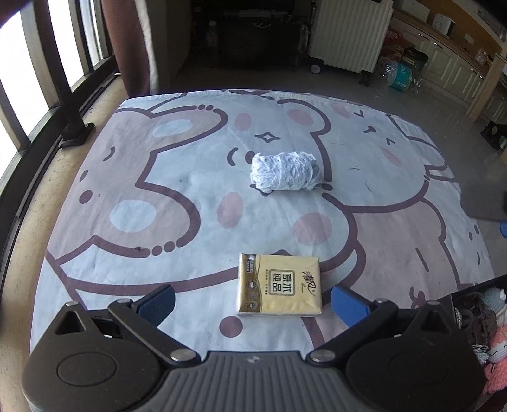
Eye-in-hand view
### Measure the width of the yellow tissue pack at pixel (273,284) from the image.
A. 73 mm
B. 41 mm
A. 73 mm

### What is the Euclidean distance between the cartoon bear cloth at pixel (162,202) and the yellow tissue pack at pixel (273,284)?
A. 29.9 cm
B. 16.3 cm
B. 16.3 cm

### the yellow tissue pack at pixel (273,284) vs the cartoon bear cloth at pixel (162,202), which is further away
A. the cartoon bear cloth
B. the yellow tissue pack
A. the cartoon bear cloth

